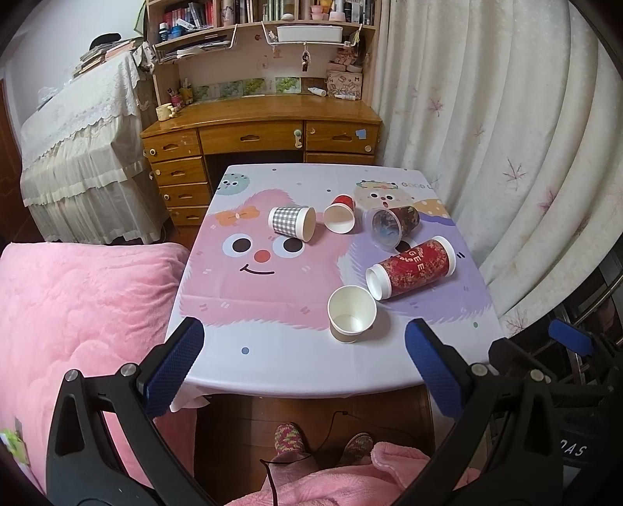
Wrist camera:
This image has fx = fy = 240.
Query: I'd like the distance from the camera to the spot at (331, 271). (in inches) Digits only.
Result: 20.8
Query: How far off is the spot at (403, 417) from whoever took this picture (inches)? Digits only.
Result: 33.8
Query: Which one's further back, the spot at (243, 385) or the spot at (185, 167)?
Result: spot at (185, 167)
